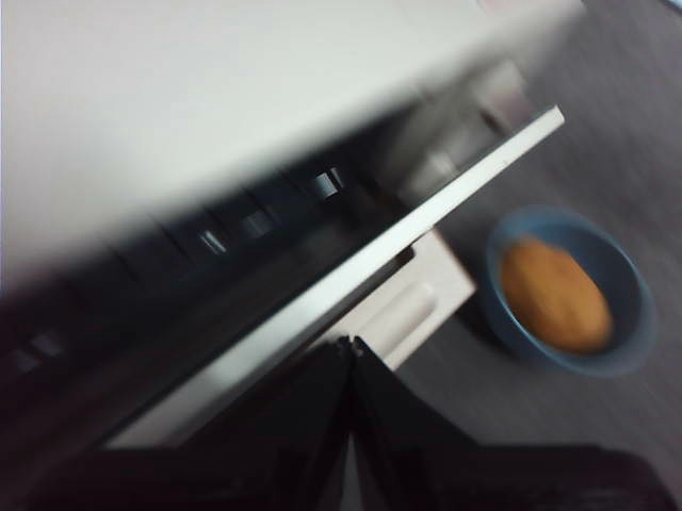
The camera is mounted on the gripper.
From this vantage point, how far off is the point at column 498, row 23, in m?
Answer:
approximately 0.195 metres
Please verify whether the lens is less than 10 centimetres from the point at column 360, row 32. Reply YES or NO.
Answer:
NO
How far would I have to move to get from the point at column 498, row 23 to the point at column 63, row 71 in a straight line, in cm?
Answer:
approximately 15.7 centimetres
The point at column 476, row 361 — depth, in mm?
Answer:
approximately 346 millimetres
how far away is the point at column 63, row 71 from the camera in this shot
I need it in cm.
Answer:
approximately 13.8 centimetres
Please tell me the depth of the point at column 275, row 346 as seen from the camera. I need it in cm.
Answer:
approximately 13.5 centimetres
